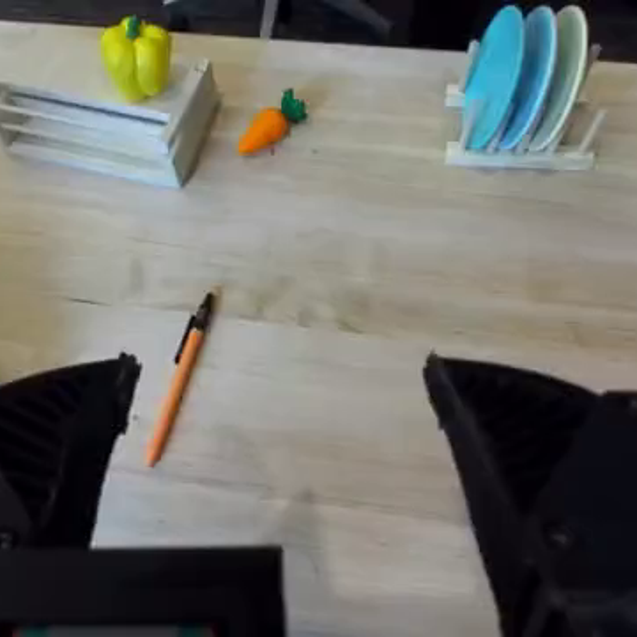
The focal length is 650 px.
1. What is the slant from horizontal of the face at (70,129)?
Approx. 70°.
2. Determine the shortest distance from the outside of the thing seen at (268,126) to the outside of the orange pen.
Approx. 0.14 m.
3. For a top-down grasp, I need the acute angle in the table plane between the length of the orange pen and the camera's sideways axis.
Approx. 75°.
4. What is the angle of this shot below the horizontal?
Approx. 66°.
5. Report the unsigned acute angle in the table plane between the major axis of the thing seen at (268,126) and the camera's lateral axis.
Approx. 45°.
